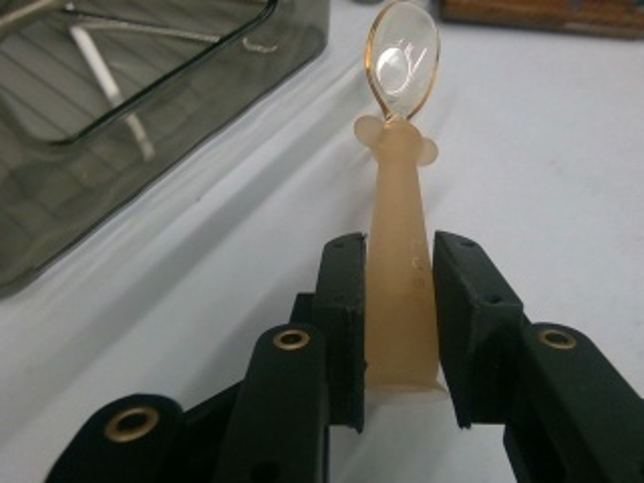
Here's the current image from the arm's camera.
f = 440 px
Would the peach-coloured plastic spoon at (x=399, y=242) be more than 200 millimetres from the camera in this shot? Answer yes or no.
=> no
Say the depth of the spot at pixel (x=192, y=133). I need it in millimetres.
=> Estimated at 146 millimetres.
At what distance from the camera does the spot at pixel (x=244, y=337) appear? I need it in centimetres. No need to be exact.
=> 12 centimetres or so.
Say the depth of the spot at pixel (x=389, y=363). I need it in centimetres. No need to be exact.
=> The depth is 8 centimetres.
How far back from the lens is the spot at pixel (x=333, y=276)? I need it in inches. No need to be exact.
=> That's 3 inches.
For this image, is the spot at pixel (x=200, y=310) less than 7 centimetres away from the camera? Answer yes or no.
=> no
